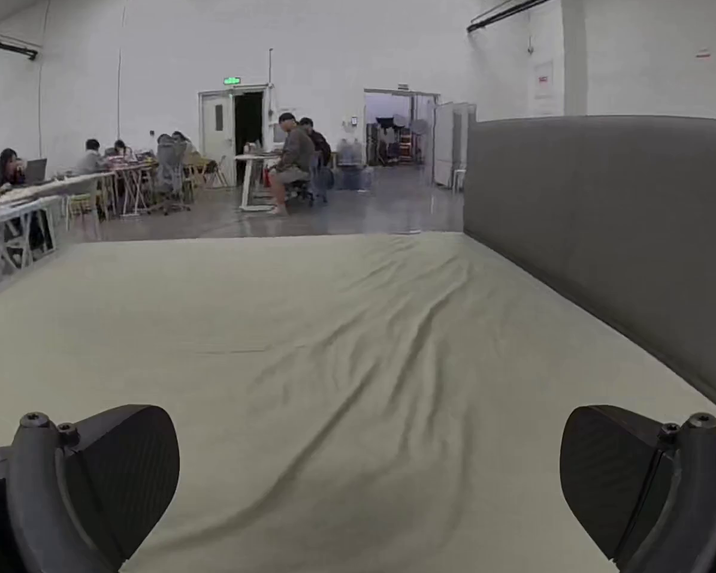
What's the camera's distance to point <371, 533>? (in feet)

1.1 feet

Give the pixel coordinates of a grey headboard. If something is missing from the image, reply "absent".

<665, 248>

